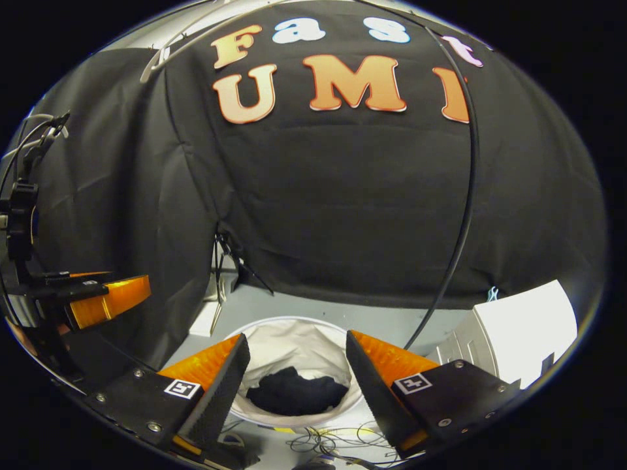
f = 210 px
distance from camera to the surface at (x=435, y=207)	73 centimetres.
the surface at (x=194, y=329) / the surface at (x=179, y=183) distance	91 centimetres.
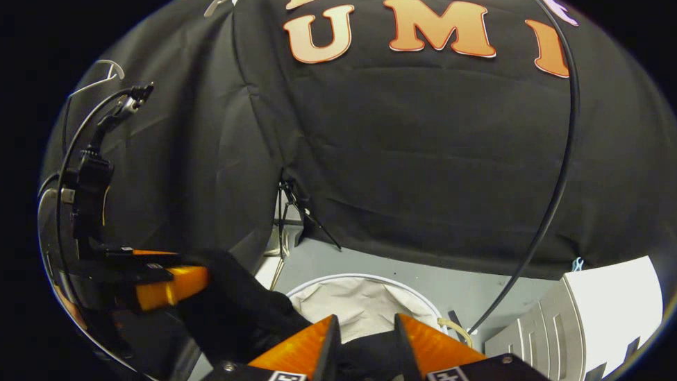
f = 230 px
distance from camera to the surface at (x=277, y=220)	112 centimetres.
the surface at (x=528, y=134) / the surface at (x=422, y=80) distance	41 centimetres.
